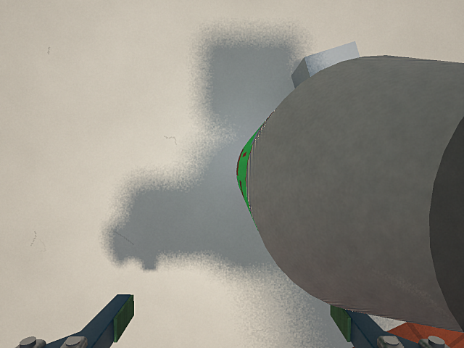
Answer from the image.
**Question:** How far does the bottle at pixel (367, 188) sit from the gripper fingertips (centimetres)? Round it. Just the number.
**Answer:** 12

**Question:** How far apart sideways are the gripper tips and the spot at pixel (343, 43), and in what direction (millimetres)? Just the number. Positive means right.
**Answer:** 65

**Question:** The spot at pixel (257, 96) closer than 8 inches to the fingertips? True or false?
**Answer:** True.

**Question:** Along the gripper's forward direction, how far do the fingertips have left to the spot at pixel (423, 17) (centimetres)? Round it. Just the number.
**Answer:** 4

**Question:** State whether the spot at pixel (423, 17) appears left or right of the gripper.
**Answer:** right

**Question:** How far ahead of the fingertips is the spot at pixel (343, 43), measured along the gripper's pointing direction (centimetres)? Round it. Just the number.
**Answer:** 4

